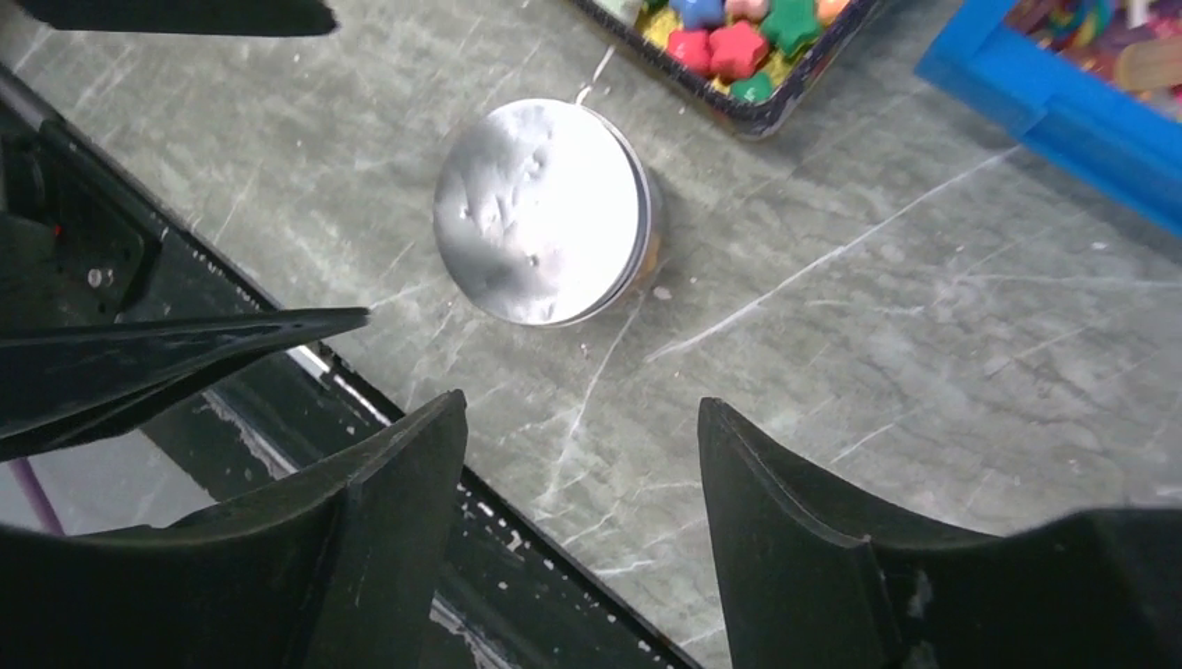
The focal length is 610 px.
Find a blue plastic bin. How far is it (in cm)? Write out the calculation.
Pixel: (1080, 121)
Edges: (1045, 156), (1096, 78)
Size in pixels = √((1096 − 1045)² + (156 − 78)²) = 93 px
Physical size ≈ 3.1 cm
Distance from the camera = focal length × physical size / size in pixels = 610 × 3.1 / 93 = 20.3 cm
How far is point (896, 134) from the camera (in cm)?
24.7
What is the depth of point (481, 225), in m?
0.227
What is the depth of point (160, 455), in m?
0.369
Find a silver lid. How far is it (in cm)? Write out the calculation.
Pixel: (540, 222)
Edges: (527, 101), (548, 323)
Size in pixels = √((548 − 527)² + (323 − 101)²) = 223 px
Physical size ≈ 8.1 cm
Distance from the camera = focal length × physical size / size in pixels = 610 × 8.1 / 223 = 22.2 cm
